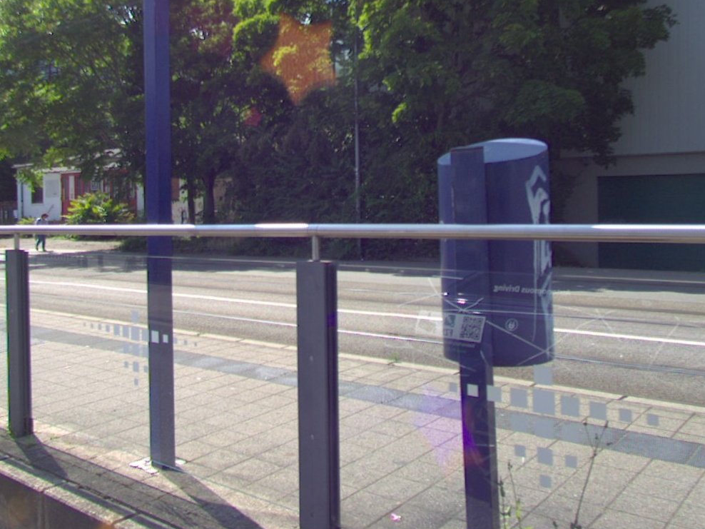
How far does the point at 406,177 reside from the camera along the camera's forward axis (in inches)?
732

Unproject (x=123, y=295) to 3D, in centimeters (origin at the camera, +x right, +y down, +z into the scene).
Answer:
(-352, 47, 1070)

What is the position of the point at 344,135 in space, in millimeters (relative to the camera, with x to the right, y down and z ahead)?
(-263, -3542, 19962)

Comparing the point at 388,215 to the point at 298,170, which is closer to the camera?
the point at 388,215

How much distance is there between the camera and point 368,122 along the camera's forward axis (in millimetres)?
21756

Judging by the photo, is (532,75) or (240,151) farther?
(240,151)

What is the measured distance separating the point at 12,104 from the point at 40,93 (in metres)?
6.30

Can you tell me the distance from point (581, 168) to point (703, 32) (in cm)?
482

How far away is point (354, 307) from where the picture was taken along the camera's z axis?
28.5 feet

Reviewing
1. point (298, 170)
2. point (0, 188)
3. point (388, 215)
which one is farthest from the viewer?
point (0, 188)

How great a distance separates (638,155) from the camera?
21454mm

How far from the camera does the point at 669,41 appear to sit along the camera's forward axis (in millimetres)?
20553

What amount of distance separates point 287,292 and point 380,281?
1.96m

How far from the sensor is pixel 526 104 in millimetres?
15665

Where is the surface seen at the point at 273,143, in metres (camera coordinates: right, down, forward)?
(-2.41, -3.56, 21.21)

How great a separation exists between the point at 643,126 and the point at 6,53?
20.0 metres

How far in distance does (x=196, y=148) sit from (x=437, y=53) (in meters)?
11.4

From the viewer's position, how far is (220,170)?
25462mm

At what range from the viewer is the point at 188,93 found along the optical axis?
964 inches

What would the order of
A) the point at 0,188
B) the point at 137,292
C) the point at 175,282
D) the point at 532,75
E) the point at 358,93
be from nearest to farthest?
the point at 137,292 < the point at 175,282 < the point at 532,75 < the point at 358,93 < the point at 0,188

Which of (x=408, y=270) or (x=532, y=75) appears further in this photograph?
(x=532, y=75)

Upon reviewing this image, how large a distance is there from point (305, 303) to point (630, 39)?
1362 cm

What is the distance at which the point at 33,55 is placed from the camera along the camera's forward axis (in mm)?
21930
